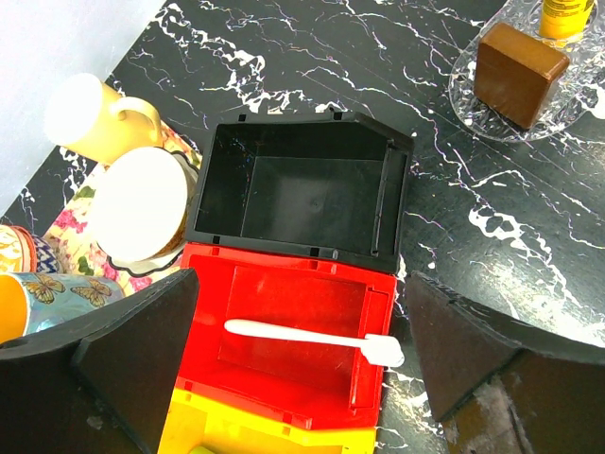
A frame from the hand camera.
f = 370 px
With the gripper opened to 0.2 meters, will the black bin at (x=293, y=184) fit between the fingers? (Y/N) Y
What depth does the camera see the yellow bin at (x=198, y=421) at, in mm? 353
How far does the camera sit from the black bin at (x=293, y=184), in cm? 38.4
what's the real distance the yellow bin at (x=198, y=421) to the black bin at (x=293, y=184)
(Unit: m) 0.251
